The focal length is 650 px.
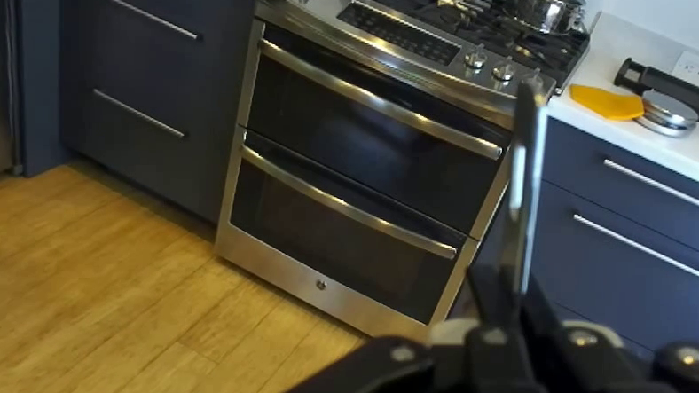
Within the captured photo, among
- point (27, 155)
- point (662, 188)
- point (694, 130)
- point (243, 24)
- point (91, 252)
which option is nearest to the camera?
point (662, 188)

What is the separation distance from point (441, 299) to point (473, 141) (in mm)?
503

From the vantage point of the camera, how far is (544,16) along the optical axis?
1865 mm

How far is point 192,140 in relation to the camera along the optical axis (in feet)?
6.92

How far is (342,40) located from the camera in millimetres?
1617

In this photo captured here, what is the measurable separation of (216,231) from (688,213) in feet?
4.56

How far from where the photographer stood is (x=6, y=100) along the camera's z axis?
2.16m

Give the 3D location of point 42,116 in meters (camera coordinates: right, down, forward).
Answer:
(-1.027, -0.264, 2.262)

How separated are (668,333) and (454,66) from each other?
0.84 meters

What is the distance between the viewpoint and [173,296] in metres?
1.99

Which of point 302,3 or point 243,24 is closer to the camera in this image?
point 302,3

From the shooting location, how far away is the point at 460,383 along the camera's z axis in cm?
11.7

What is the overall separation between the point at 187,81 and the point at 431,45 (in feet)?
2.61

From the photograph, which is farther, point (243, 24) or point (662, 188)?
point (243, 24)

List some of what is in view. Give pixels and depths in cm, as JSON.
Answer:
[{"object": "wooden floor", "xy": [100, 366], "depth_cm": 169.7}]

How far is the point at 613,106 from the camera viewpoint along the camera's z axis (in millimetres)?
1564

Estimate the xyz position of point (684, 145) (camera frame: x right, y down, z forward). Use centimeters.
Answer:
(76.7, -11.6, 146.6)

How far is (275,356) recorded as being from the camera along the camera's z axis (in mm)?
1878
